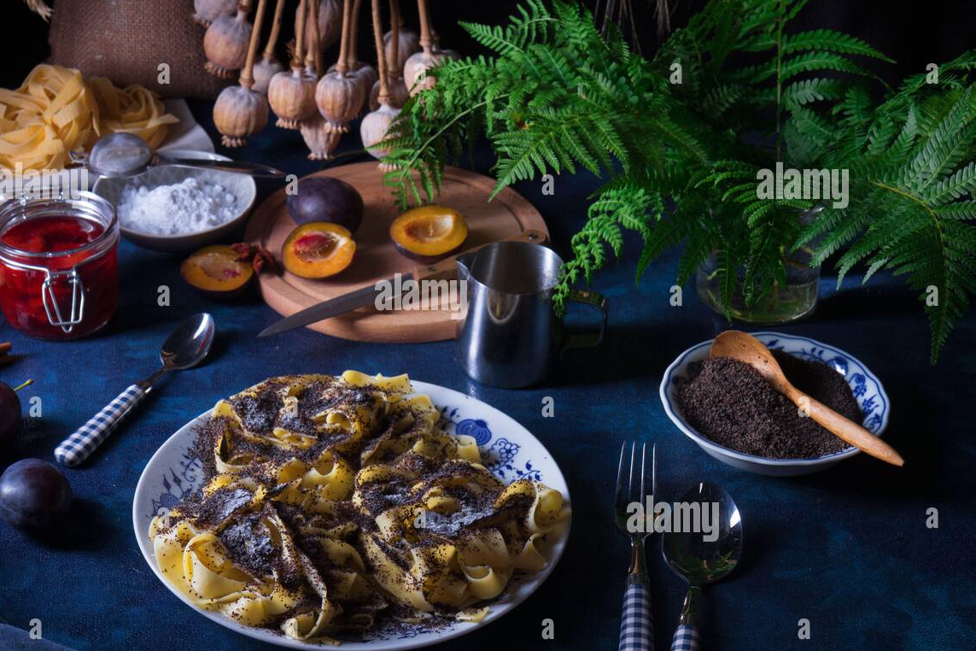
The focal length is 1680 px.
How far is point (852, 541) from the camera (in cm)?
97.0
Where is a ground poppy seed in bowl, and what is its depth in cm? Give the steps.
Pixel: (764, 406)
Endpoints: (680, 400), (862, 417)
Size in the image = √((862 - 680)² + (417 - 400)²) = 183 px
True size ≈ 11.1 cm
Distance from the camera = focal length × true size / size in the image = 1680 × 11.1 / 183 = 101.9 cm
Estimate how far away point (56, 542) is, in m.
0.958
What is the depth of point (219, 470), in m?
0.972
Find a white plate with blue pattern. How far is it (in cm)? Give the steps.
Pixel: (455, 420)
Endpoints: (136, 527), (569, 497)
Size in the image = √((569 - 136)² + (527 - 497)²) = 434 px
True size ≈ 25.3 cm
Distance from the camera = focal length × true size / size in the image = 1680 × 25.3 / 434 = 97.9 cm
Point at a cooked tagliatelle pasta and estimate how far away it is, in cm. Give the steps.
Pixel: (347, 511)
Endpoints: (157, 518), (563, 520)
Size in the image = √((563 - 157)² + (520 - 518)²) = 406 px
True size ≈ 22.5 cm
Distance from the camera = focal length × true size / size in the image = 1680 × 22.5 / 406 = 93.1 cm
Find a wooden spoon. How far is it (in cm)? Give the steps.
Pixel: (801, 400)
Endpoints: (719, 335), (901, 466)
Size in the image = √((901 - 719)² + (466 - 335)²) = 224 px
True size ≈ 13.6 cm
Distance from the camera = focal length × true size / size in the image = 1680 × 13.6 / 224 = 102.0 cm
